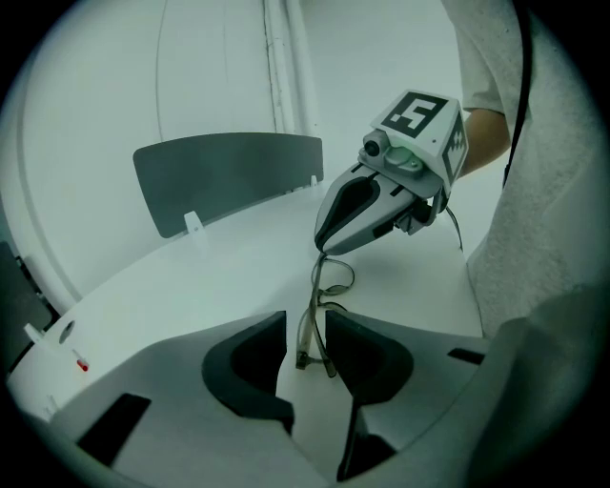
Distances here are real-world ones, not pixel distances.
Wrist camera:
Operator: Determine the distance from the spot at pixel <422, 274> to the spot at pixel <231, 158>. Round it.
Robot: 54cm
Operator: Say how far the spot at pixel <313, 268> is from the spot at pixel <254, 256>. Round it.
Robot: 10cm
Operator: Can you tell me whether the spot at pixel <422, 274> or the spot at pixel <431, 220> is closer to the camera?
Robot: the spot at pixel <431, 220>
